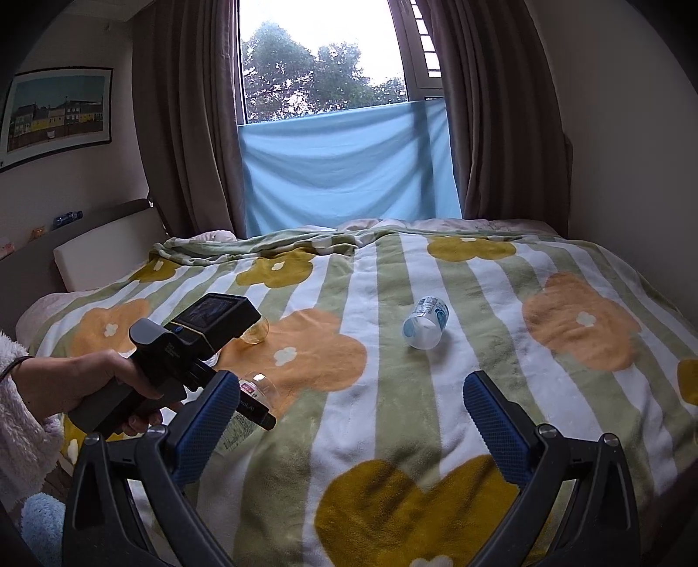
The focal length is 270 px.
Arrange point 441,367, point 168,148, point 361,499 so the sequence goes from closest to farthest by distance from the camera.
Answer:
point 361,499 < point 441,367 < point 168,148

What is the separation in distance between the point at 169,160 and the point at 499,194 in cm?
159.0

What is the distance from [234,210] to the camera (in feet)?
3.85

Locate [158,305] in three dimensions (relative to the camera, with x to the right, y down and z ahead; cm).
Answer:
(-54.3, 2.1, 62.5)

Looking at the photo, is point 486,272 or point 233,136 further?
point 233,136

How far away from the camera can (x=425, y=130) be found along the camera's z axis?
1.03 metres

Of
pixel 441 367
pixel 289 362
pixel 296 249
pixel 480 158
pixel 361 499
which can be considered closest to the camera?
pixel 361 499

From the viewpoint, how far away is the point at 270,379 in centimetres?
37.8

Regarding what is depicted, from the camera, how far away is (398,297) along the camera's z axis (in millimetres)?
542

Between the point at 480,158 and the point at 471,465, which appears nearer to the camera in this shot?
the point at 471,465

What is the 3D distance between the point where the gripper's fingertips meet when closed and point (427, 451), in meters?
0.18

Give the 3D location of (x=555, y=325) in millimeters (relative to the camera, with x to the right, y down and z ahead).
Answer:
(362, 47, 368)

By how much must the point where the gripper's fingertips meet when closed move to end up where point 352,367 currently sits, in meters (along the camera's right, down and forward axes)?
(0.003, 0.064, 0.249)

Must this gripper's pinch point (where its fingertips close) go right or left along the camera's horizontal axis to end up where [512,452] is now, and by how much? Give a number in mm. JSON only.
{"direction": "right", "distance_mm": 54}

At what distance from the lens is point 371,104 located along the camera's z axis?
3.428ft

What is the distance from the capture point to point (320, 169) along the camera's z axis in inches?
46.12

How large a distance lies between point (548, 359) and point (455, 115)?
102.0cm

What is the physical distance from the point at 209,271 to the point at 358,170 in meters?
0.80

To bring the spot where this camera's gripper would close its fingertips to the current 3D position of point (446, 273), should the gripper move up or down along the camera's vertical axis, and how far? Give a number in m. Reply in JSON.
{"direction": "up", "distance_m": 0.092}

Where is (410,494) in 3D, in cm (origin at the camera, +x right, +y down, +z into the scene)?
(6.1, 19.4, 20.8)

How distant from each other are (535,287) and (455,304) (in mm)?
188

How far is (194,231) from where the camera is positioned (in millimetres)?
1176

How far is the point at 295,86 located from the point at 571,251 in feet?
4.46

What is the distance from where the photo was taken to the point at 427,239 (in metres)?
0.72

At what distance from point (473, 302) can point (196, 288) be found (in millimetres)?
729

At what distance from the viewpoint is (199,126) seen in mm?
888

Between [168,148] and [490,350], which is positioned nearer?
[490,350]
